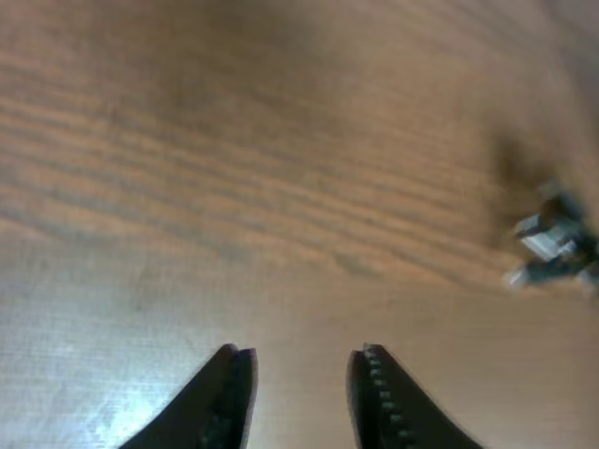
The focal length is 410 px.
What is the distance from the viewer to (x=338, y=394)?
27.9 centimetres

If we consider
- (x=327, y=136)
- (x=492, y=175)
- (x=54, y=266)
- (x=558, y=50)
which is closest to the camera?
(x=54, y=266)

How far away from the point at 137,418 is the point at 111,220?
0.116m

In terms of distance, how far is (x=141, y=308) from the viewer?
0.233 meters

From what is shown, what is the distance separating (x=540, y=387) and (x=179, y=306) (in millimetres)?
314

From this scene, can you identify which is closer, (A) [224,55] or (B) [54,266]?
(B) [54,266]

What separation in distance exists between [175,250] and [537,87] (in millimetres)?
315

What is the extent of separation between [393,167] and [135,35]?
0.598ft

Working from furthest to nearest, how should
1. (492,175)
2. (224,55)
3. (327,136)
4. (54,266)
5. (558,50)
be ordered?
(558,50), (492,175), (327,136), (224,55), (54,266)

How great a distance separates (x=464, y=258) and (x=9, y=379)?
30.3cm

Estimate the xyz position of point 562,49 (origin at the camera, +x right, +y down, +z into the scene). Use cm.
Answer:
(22.6, -15.1, 34.2)

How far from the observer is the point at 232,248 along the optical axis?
0.820ft

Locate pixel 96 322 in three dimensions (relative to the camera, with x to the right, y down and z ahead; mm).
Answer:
(-113, 54, 225)

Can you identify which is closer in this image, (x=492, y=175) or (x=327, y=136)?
(x=327, y=136)

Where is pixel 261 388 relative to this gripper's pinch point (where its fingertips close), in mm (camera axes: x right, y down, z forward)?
(-24, 71, 164)

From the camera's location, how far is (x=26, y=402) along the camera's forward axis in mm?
215

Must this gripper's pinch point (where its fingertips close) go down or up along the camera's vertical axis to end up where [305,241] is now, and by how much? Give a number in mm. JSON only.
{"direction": "up", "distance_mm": 23}

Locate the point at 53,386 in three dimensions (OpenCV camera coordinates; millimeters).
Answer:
(-133, 87, 219)

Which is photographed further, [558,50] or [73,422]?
[558,50]

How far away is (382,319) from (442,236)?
0.256 feet

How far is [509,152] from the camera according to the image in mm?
325

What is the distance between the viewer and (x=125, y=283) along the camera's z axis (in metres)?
0.230

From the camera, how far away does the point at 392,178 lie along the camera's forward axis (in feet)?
0.944

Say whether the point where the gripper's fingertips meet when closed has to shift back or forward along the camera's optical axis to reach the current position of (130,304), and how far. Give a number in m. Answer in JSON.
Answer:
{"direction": "forward", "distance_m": 0.136}

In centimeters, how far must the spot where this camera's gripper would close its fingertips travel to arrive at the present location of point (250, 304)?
16.3

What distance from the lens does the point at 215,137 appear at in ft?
0.801

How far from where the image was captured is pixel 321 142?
0.878 feet
